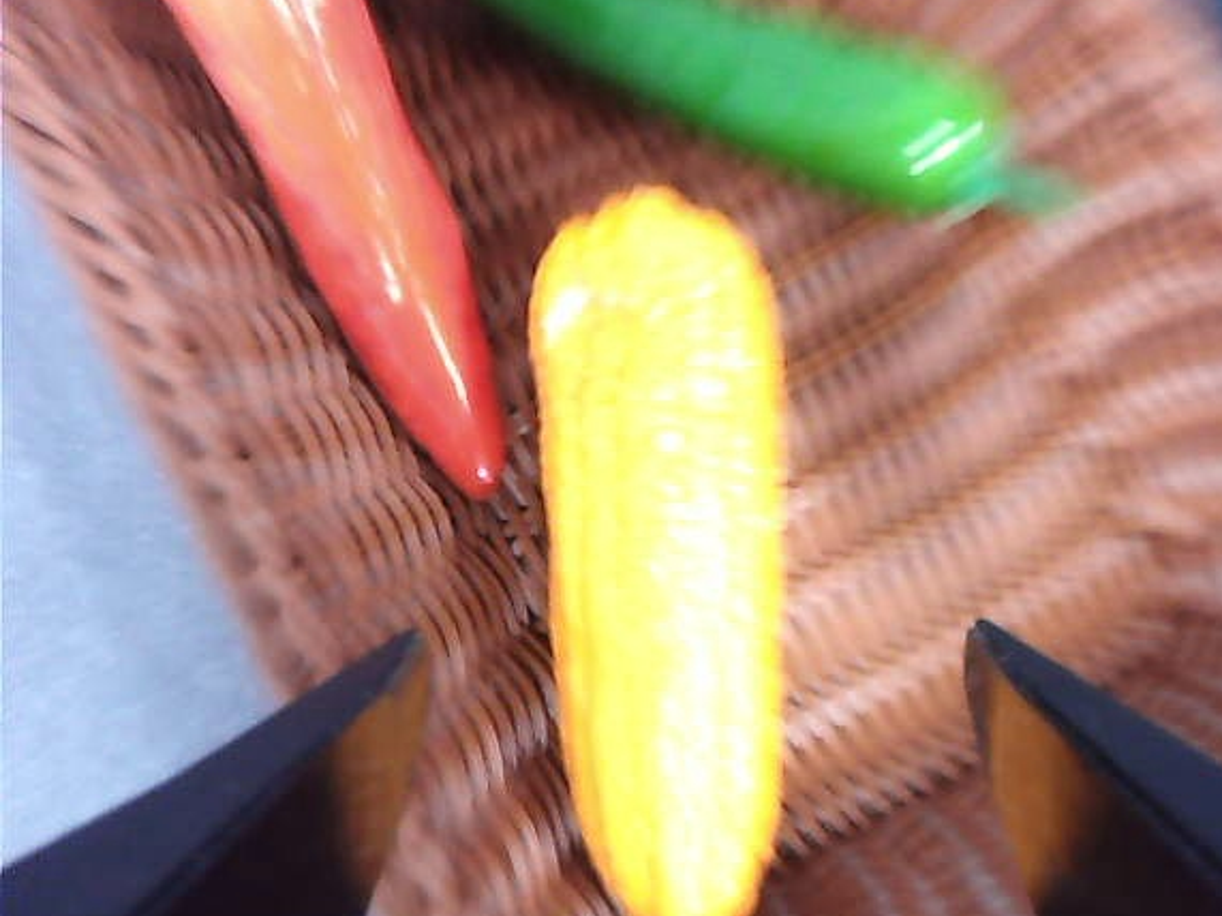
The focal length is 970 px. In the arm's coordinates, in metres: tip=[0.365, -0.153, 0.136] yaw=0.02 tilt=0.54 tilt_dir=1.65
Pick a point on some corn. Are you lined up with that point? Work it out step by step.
Corn: at (658, 548)
Going straight down, the gripper lands at: (717, 635)
Error right in the picture: about -0.010 m
Error up in the picture: about 0.015 m
Picture right, in the arm's axes = (cos(yaw), sin(yaw)) = (cos(0.02), sin(0.02)) = (1.000, 0.020)
Picture up, in the arm's axes = (-sin(yaw), cos(yaw)) = (-0.020, 1.000)
Move = error right * picture right + error up * picture up = -0.010 * (1.000, 0.020) + 0.015 * (-0.020, 1.000) = (-0.010, 0.015) m
New position = tip + move = (0.365, -0.153) + (-0.010, 0.015) = (0.355, -0.138) m
Length of the move = sqrt((-0.010)^2 + 0.015^2) = 0.018 m
Lined up (within 0.02 m)? 0.018 < 0.02, so yes
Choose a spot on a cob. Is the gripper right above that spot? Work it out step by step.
Cob: at (685, 760)
Going straight down, the gripper lands at: (717, 635)
Error right in the picture: about -0.005 m
Error up in the picture: about -0.021 m
Picture right, in the arm's axes = (cos(yaw), sin(yaw)) = (cos(0.02), sin(0.02)) = (1.000, 0.020)
Picture up, in the arm's axes = (-sin(yaw), cos(yaw)) = (-0.020, 1.000)
Move = error right * picture right + error up * picture up = -0.005 * (1.000, 0.020) + (-0.021) * (-0.020, 1.000) = (-0.005, -0.021) m
New position = tip + move = (0.365, -0.153) + (-0.005, -0.021) = (0.360, -0.174) m
Length of the move = sqrt((-0.005)^2 + (-0.021)^2) = 0.022 m
Lined up (within 0.02 m)? 0.022 >= 0.02, so no
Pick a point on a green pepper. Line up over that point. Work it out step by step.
Green pepper: at (752, 73)
Going straight down, the gripper lands at: (717, 635)
Error right in the picture: about 0.008 m
Error up in the picture: about 0.117 m
Picture right, in the arm's axes = (cos(yaw), sin(yaw)) = (cos(0.02), sin(0.02)) = (1.000, 0.020)
Picture up, in the arm's axes = (-sin(yaw), cos(yaw)) = (-0.020, 1.000)
Move = error right * picture right + error up * picture up = 0.008 * (1.000, 0.020) + 0.117 * (-0.020, 1.000) = (0.006, 0.117) m
New position = tip + move = (0.365, -0.153) + (0.006, 0.117) = (0.371, -0.036) m
Length of the move = sqrt(0.006^2 + 0.117^2) = 0.117 m
Lined up before the move (within 0.02 m)? 0.117 >= 0.02, so no
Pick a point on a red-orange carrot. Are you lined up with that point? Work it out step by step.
Red-orange carrot: at (322, 163)
Going straight down, the gripper lands at: (717, 635)
Error right in the picture: about -0.076 m
Error up in the picture: about 0.092 m
Picture right, in the arm's axes = (cos(yaw), sin(yaw)) = (cos(0.02), sin(0.02)) = (1.000, 0.020)
Picture up, in the arm's axes = (-sin(yaw), cos(yaw)) = (-0.020, 1.000)
Move = error right * picture right + error up * picture up = -0.076 * (1.000, 0.020) + 0.092 * (-0.020, 1.000) = (-0.078, 0.090) m
New position = tip + move = (0.365, -0.153) + (-0.078, 0.090) = (0.287, -0.063) m
Length of the move = sqrt((-0.078)^2 + 0.090^2) = 0.119 m
Lined up (within 0.02 m)? 0.119 >= 0.02, so no
